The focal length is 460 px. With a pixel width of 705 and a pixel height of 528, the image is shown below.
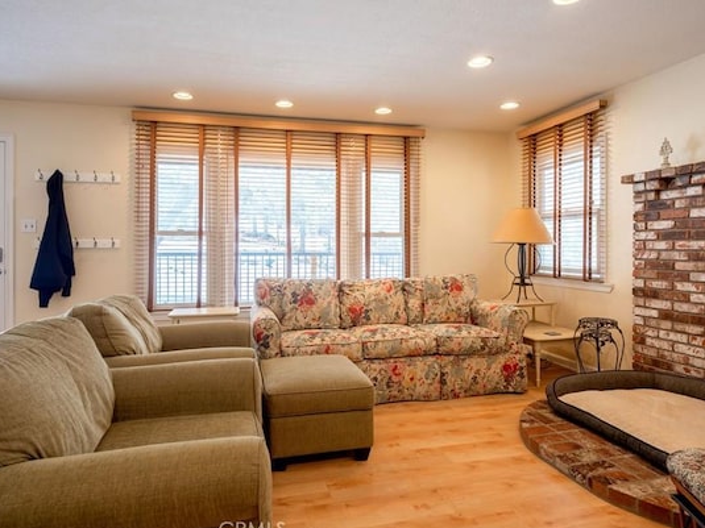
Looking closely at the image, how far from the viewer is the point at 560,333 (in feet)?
12.2

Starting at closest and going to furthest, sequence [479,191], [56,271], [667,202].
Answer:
[667,202] < [56,271] < [479,191]

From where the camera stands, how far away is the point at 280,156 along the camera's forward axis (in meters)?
4.43

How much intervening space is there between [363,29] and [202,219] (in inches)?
93.8

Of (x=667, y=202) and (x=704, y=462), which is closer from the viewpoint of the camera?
(x=704, y=462)

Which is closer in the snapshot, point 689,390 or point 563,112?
point 689,390

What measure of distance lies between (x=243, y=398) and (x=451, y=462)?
1156mm

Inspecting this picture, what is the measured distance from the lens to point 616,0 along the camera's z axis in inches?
88.7

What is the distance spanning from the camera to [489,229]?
4973 millimetres

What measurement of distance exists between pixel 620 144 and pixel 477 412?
234 centimetres

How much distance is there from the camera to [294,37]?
2.73m

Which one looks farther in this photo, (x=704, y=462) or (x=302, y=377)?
(x=302, y=377)

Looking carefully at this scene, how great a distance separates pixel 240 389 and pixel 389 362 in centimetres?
158

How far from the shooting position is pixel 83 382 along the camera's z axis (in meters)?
1.64

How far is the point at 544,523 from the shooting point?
1.86 m

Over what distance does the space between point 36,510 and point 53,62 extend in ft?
10.2

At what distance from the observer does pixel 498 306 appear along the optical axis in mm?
3729

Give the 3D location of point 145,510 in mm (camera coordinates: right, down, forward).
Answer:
(-468, 558, 1071)

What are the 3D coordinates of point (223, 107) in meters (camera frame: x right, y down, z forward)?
(-1.15, -1.40, 4.15)

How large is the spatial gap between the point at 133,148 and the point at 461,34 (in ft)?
9.82

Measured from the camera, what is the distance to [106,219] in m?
4.14

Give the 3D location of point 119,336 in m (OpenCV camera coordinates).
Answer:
(-1.07, 0.33, 2.17)

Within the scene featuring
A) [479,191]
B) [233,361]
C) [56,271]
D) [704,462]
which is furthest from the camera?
[479,191]
